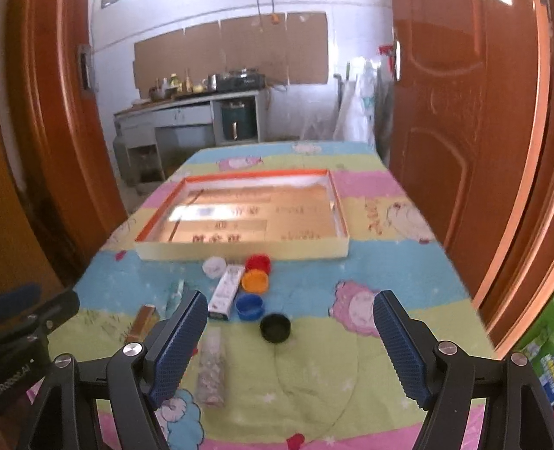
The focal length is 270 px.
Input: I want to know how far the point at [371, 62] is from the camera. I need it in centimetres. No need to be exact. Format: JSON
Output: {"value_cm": 183}
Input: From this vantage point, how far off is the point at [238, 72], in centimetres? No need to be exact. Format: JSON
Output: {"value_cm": 167}
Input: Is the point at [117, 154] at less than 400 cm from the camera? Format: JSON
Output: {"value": true}
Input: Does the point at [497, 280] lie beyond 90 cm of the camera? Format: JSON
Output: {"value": false}
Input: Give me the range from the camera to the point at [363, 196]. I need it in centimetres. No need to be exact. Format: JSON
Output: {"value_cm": 47}
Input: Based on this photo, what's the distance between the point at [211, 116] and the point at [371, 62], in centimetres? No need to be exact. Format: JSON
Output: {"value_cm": 138}
